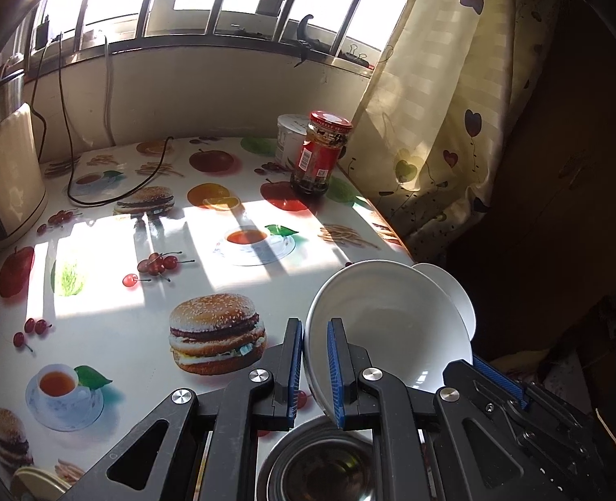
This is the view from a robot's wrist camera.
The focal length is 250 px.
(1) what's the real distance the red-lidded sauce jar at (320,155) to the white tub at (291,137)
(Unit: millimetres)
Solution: about 83 millimetres
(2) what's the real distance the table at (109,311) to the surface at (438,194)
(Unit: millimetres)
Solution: about 668 millimetres
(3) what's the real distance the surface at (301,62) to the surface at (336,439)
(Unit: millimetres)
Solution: about 622 millimetres
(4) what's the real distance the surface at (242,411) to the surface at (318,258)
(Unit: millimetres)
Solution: about 267 millimetres
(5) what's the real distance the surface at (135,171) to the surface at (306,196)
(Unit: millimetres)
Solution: about 301 millimetres
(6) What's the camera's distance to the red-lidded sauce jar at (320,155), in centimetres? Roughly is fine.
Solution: about 35 centimetres
